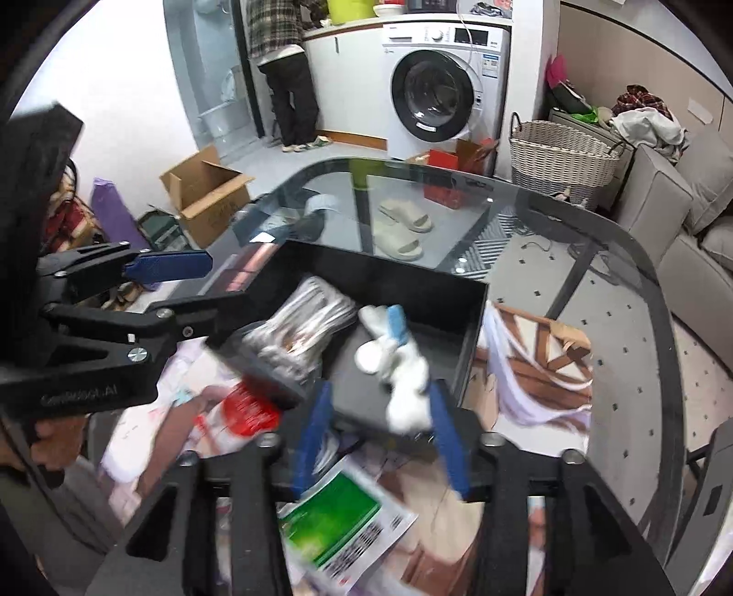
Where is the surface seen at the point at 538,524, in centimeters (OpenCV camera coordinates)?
(11.8, 15.4, 14.1)

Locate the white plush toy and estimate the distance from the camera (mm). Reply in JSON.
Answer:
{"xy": [399, 372], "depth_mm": 204}

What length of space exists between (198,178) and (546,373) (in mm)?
1494

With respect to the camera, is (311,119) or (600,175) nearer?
(600,175)

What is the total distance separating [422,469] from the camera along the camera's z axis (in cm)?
18.1

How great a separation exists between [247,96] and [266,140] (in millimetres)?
444

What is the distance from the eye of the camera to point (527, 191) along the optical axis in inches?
15.79

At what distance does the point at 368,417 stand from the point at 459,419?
12.7cm

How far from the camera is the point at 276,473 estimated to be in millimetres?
63

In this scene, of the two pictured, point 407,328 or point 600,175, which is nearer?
point 407,328

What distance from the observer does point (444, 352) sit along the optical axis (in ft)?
0.754

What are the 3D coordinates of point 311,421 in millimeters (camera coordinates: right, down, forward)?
(-23, 34, 86)

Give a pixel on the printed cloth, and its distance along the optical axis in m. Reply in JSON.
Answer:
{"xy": [541, 362], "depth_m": 0.221}

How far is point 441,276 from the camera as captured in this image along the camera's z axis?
19.3cm

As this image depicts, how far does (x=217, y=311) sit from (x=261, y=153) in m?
2.164

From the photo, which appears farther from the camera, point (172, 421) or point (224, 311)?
point (172, 421)

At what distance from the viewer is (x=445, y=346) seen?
233mm

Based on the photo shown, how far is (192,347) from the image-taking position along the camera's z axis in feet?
0.826

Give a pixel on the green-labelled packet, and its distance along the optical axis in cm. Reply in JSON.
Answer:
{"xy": [339, 518], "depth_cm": 15.0}

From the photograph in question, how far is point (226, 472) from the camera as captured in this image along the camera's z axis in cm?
6.0
